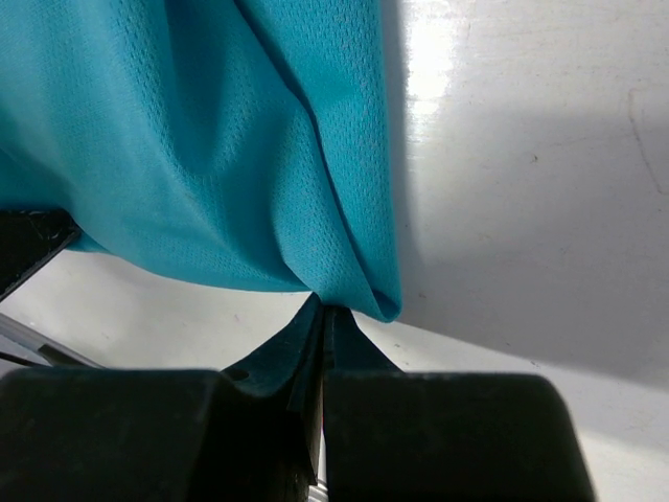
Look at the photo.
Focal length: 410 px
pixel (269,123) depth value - 104 millimeters
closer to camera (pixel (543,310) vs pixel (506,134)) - pixel (506,134)
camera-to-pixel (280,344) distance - 93 millimeters
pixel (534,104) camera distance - 78 millimeters
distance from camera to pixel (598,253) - 91 millimeters
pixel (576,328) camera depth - 108 millimeters
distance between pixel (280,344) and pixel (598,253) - 74 millimeters
